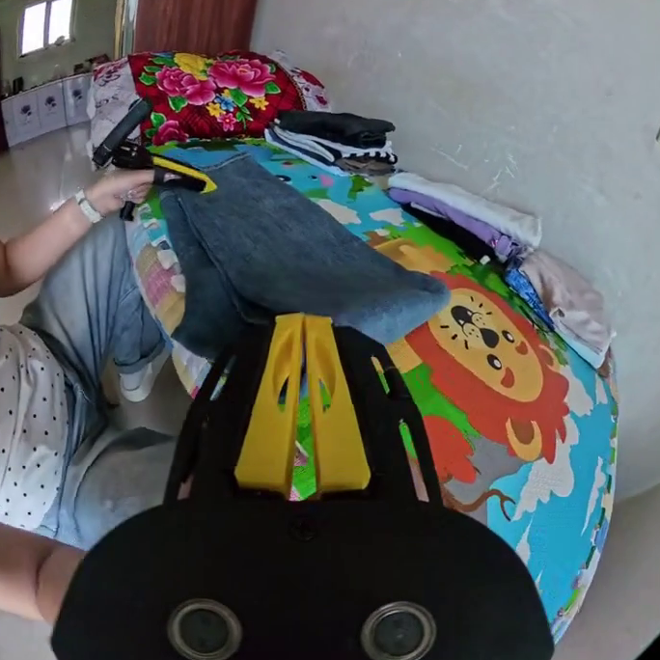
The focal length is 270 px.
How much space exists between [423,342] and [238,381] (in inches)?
14.76

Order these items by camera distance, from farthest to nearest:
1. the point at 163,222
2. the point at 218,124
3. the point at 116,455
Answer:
the point at 218,124 → the point at 163,222 → the point at 116,455

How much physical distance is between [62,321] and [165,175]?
37.6 cm

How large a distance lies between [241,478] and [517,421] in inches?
17.81

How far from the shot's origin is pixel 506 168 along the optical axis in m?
0.78

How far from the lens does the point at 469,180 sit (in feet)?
2.94

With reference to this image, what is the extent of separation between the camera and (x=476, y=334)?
467 millimetres

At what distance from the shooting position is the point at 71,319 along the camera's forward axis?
40.4 centimetres

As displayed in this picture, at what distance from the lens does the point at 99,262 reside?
0.45 m

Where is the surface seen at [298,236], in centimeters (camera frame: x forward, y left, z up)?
(46.1, 5.4, 16.6)

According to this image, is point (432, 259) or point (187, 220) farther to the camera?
point (432, 259)

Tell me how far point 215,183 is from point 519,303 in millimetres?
804

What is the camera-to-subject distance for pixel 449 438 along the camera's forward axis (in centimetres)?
31.3

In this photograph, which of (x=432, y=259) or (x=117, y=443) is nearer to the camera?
(x=117, y=443)

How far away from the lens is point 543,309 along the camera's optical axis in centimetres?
59.6

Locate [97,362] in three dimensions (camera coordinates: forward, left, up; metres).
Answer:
(0.469, 0.524, -0.080)

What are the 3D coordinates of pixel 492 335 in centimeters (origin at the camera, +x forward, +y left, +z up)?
(48.1, -32.0, -1.2)

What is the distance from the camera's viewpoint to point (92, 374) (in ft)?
1.43

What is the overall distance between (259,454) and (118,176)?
1.674 ft

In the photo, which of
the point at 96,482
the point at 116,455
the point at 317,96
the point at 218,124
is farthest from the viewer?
the point at 317,96

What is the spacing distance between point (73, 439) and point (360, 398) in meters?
0.53

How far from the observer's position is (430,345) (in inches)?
16.21
